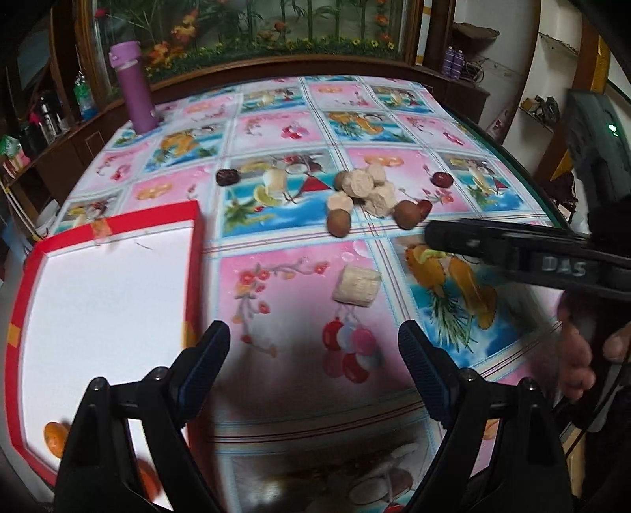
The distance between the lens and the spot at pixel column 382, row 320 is 6.4 inches.
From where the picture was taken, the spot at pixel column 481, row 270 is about 7.4 inches away.
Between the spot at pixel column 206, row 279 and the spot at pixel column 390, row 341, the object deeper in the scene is the spot at pixel column 206, row 279.
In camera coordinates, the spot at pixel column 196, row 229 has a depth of 7.0 inches.
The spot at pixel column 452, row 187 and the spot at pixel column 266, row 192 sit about 8.8 inches from each other.
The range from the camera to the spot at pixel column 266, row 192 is 9.3 inches.
